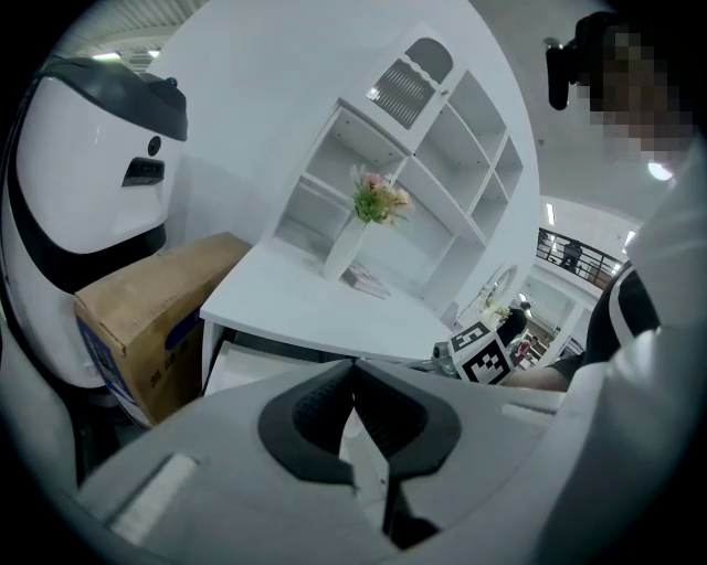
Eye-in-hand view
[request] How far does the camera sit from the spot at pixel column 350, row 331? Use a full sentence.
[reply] In camera coordinates, the spot at pixel column 350, row 331 has a depth of 33.7 cm.
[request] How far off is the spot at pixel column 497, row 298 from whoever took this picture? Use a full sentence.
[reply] Measured from the camera, the spot at pixel column 497, row 298 is 169.2 cm away.
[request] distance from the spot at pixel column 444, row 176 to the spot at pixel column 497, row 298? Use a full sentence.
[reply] The estimated distance from the spot at pixel column 497, row 298 to the spot at pixel column 444, row 176 is 175.5 cm.
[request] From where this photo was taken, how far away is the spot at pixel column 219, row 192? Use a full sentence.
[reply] The depth at the spot at pixel column 219, row 192 is 57.0 cm.
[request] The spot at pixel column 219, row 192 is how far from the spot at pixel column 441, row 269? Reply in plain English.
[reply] Straight-line distance, the spot at pixel column 441, row 269 to the spot at pixel column 219, row 192: 133.3 cm.
